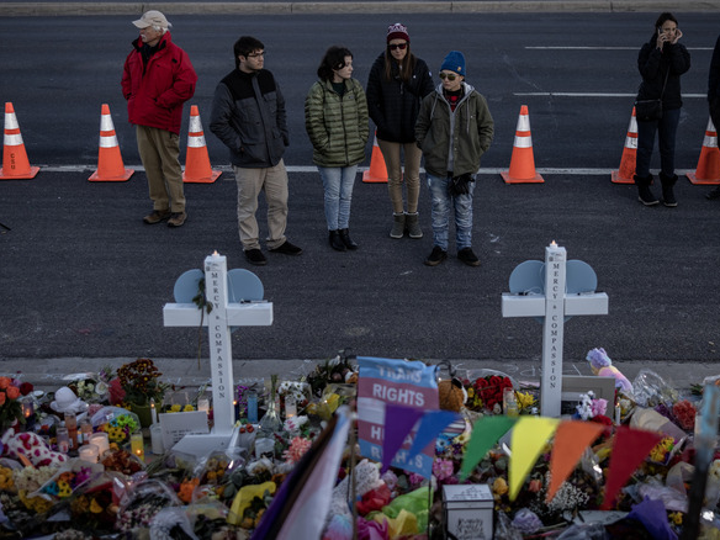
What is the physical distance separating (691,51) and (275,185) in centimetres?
1094

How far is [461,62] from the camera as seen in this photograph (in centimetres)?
817

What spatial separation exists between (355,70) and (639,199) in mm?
6609

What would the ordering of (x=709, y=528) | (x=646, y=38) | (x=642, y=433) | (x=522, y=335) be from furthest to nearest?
(x=646, y=38) → (x=522, y=335) → (x=709, y=528) → (x=642, y=433)

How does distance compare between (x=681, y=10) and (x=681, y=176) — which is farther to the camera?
(x=681, y=10)

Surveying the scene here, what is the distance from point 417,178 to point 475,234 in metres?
0.81

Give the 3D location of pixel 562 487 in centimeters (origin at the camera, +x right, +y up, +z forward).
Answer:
(106, -113, 513)

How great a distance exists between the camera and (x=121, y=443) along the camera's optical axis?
5930mm

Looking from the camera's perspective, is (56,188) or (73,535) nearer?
(73,535)

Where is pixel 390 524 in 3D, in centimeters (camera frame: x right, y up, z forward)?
(15, -126, 487)

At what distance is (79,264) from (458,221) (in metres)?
3.46

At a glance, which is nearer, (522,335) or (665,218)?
(522,335)

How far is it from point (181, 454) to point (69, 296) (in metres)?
3.05

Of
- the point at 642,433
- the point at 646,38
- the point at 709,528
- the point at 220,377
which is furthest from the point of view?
the point at 646,38

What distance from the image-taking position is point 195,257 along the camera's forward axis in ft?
29.8

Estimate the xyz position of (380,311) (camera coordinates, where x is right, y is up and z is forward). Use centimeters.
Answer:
(16, -33, 798)

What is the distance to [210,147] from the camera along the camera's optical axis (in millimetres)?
12328

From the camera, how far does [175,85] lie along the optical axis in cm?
937

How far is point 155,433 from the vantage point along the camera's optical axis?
19.5ft

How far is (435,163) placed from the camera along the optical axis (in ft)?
28.0

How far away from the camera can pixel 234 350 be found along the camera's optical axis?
7383mm

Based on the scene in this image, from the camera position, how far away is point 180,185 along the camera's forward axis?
387 inches

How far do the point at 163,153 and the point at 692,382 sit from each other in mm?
5475
